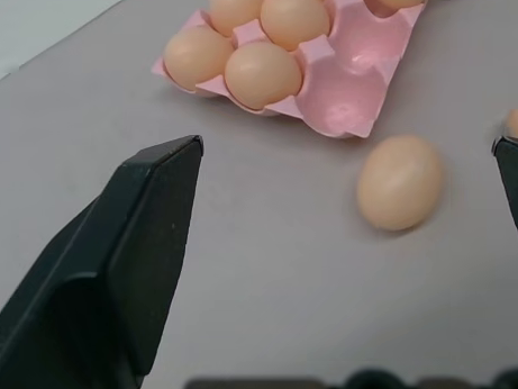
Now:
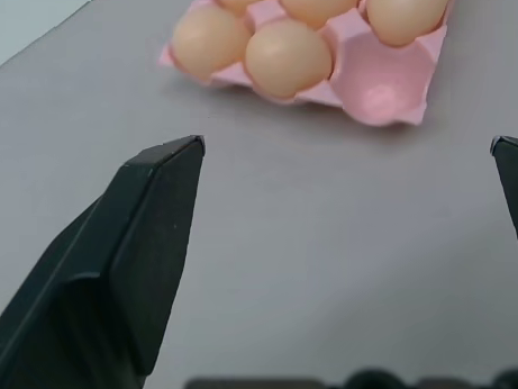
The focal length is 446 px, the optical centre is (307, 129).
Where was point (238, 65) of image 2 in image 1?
[219, 78]
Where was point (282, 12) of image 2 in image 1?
[262, 35]
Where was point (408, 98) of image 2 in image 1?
[364, 115]
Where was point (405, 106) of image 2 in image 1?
[360, 122]
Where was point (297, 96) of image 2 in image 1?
[265, 107]
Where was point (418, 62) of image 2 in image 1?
[374, 84]
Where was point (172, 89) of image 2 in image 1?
[162, 96]
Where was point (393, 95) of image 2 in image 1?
[354, 112]
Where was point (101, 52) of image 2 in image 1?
[104, 60]
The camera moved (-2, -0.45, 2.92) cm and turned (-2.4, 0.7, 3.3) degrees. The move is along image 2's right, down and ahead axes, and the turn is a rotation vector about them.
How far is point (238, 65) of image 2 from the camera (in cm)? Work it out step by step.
In image 1: (219, 78)
Lens distortion: small
Corrected for the turn = (219, 78) rotated by (2.4, -0.7, -3.3) degrees = (209, 64)
Parallax in x = 209 - 238 = -29 px
Pixels from centre = 209 - 307 = -98 px
Depth = (focal length · move right - pixels from centre · move ahead) / parallax = (446 · (-2) - (-98) · 2.92) / (-29) = (-892 - (-286.16)) / (-29) = -605.84 / (-29) = 20.9 cm
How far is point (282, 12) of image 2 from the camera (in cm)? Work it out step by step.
In image 1: (262, 35)
Lens distortion: small
Corrected for the turn = (262, 35) rotated by (2.4, -0.7, -3.3) degrees = (250, 18)
Parallax in x = 250 - 282 = -32 px
Pixels from centre = 250 - 307 = -57 px
Depth = (focal length · move right - pixels from centre · move ahead) / parallax = (446 · (-2) - (-57) · 2.92) / (-32) = (-892 - (-166.44)) / (-32) = -725.56 / (-32) = 22.7 cm
